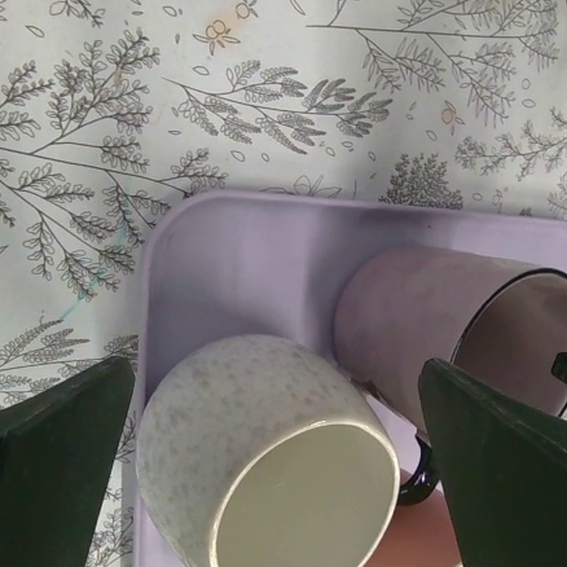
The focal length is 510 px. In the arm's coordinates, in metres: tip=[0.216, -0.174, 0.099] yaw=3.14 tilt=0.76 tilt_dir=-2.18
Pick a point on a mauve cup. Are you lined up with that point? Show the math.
Mauve cup: at (497, 317)
Where the gripper would land if it went straight down: (182, 299)
Offset right in the picture: about 0.148 m
Offset up in the picture: about -0.017 m
Picture right, in the arm's axes = (cos(yaw), sin(yaw)) = (cos(3.14), sin(3.14)) = (-1.000, 0.002)
Picture up, in the arm's axes = (-sin(yaw), cos(yaw)) = (-0.002, -1.000)
Move = offset right * picture right + offset up * picture up = 0.148 * (-1.000, 0.002) + (-0.017) * (-0.002, -1.000) = (-0.148, 0.017) m
Target = tip + move = (0.216, -0.174) + (-0.148, 0.017) = (0.068, -0.157) m
Length of the move = sqrt((-0.148)^2 + 0.017^2) = 0.149 m
Lined up (within 0.02 m)? 0.149 >= 0.02, so no
